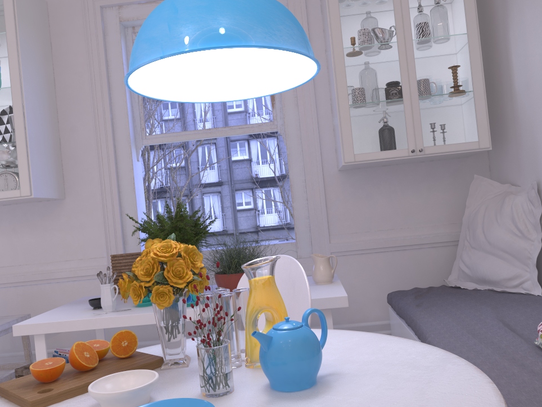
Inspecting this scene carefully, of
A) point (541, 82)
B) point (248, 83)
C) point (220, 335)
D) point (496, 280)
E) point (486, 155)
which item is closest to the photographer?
point (220, 335)

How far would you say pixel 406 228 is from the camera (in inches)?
124

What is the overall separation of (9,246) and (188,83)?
229 centimetres

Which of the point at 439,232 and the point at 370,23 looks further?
the point at 439,232

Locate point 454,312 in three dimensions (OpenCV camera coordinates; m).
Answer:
(0.82, 0.49, 2.24)

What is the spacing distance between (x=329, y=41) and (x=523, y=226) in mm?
1442

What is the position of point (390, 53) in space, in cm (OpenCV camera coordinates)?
(67, -83, 278)

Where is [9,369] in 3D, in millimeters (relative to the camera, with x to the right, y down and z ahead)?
(-1605, 1020, 3077)

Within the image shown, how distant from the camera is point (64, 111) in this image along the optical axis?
3.31 meters

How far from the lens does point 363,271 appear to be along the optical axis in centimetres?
316

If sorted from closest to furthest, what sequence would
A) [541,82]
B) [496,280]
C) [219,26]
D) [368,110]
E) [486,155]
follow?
[219,26] < [541,82] < [496,280] < [368,110] < [486,155]

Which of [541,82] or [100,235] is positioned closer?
[541,82]

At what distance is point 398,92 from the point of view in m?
2.77

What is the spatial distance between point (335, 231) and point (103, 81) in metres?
1.81

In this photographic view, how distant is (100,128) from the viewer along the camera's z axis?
10.8 feet

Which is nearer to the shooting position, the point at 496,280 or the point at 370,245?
the point at 496,280

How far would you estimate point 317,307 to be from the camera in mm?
2171

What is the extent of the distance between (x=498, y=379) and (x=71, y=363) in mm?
1153

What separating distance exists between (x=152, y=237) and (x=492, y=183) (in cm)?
195

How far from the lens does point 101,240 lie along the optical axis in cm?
328

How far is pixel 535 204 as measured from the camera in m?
2.50

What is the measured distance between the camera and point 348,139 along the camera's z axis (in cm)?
279

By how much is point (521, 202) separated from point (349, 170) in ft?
3.31
